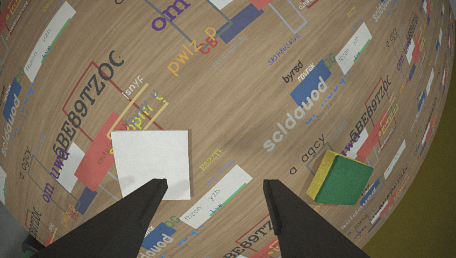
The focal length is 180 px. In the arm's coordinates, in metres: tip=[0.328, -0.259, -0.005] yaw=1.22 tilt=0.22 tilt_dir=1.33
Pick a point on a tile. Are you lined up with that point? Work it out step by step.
Tile: at (152, 160)
Spot straight below the gripper: (204, 145)
Error right in the image ≈ -0.048 m
Error up in the image ≈ -0.009 m
Image right, in the arm's axes = (cos(yaw), sin(yaw)) = (cos(1.22), sin(1.22)) = (0.344, 0.939)
Image up, in the arm's axes = (-sin(yaw), cos(yaw)) = (-0.939, 0.344)
Move = error right × image right + error up × image up = -0.048 × (0.344, 0.939) + (-0.009) × (-0.939, 0.344) = (-0.008, -0.048) m
Goal = tip + move = (0.328, -0.259) + (-0.008, -0.048) = (0.320, -0.307) m
Distance to move = √((-0.008)² + (-0.048)²) = 0.049 m
Lined up (within 0.02 m)? 0.049 ≥ 0.02, so no
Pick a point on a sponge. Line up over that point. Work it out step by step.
Sponge: at (339, 180)
Spot straight below the gripper: (204, 145)
Error right in the image ≈ 0.147 m
Error up in the image ≈ -0.050 m
Image right, in the arm's axes = (cos(yaw), sin(yaw)) = (cos(1.22), sin(1.22)) = (0.344, 0.939)
Image up, in the arm's axes = (-sin(yaw), cos(yaw)) = (-0.939, 0.344)
Move = error right × image right + error up × image up = 0.147 × (0.344, 0.939) + (-0.050) × (-0.939, 0.344) = (0.098, 0.121) m
Goal = tip + move = (0.328, -0.259) + (0.098, 0.121) = (0.426, -0.138) m
Distance to move = √(0.098² + 0.121²) = 0.156 m
Lined up before moving (within 0.02 m)? 0.156 ≥ 0.02, so no
